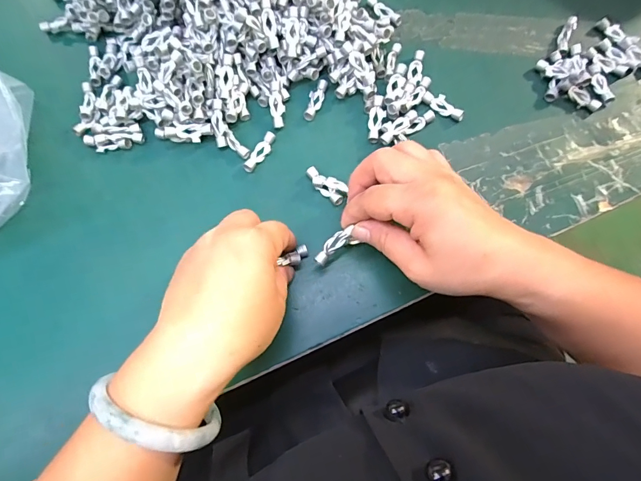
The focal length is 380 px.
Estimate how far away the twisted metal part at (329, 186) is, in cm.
30.7
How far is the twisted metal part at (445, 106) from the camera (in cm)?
32.3
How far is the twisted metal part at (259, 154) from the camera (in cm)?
31.6
